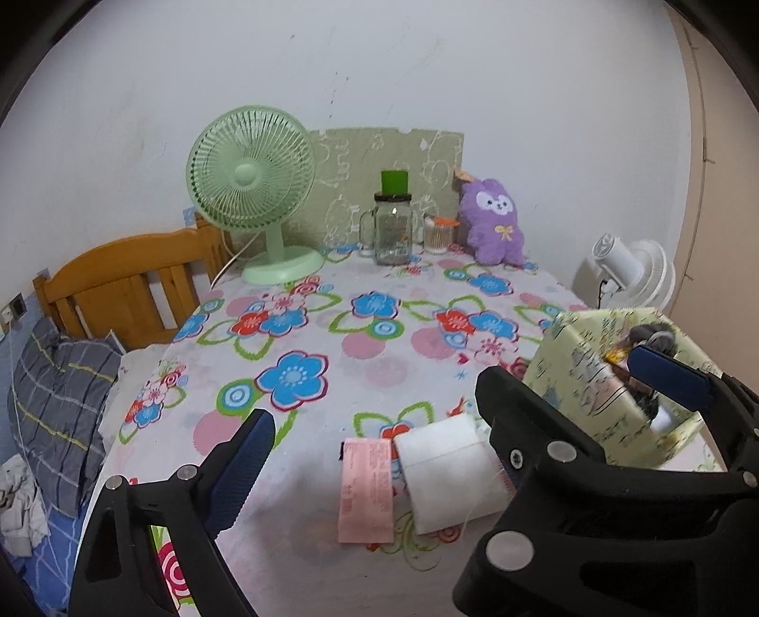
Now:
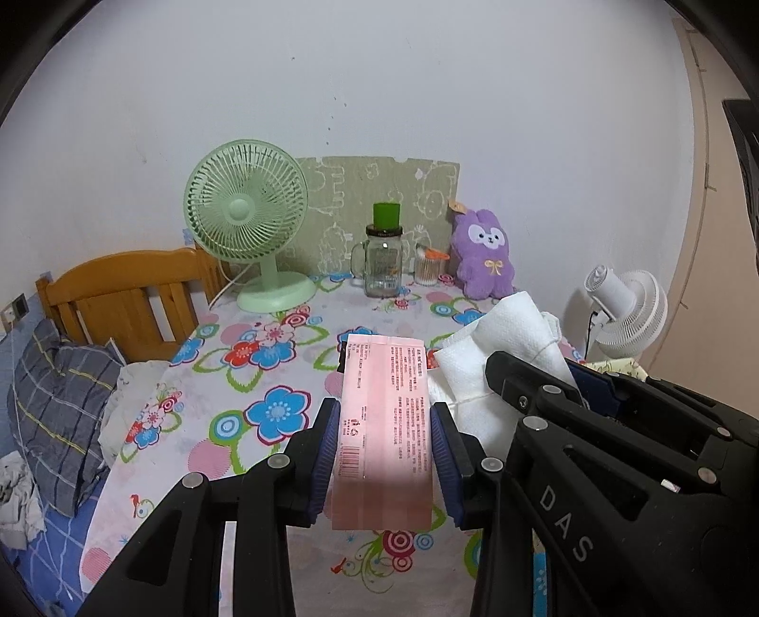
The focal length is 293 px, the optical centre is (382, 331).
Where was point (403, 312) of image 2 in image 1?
[416, 278]
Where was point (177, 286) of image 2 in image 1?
[178, 269]
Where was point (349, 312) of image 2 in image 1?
[360, 279]
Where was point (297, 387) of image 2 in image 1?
[312, 351]
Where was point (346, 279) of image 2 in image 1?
[354, 250]
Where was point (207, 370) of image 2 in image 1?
[212, 342]
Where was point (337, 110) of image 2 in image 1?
[338, 84]
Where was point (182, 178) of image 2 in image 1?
[183, 155]
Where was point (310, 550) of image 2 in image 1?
[338, 528]
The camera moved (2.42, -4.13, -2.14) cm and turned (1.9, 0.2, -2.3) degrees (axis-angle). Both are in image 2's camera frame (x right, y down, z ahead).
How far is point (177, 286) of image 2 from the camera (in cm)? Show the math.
Match in image 1: (178, 269)
Lens distortion: too large to triangulate
Estimated depth ≈ 62.8 cm
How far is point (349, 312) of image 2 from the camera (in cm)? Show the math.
Match in image 1: (360, 279)
Lens distortion: small
Without the rotation = (360, 279) rotated by (-1.9, -0.2, 2.3) degrees = (361, 288)
Shift in y = 288 − 312 = -24 px
Pixels from centre = 288 − 331 = -43 px
Depth = (focal length × move down − pixels from centre × move ahead) ÷ shift = (293 × (-4.13) − (-43) × (-2.14)) ÷ (-24) = (-1210.09 − 92.02) ÷ (-24) = -1302.11 ÷ (-24) = 54.3 cm
